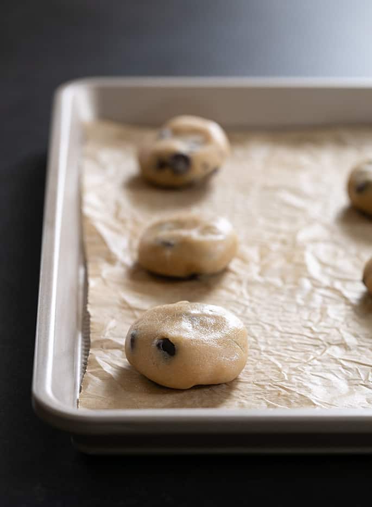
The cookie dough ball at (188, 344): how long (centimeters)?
about 5.4 cm
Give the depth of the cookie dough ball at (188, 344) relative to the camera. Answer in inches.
about 19.5 in
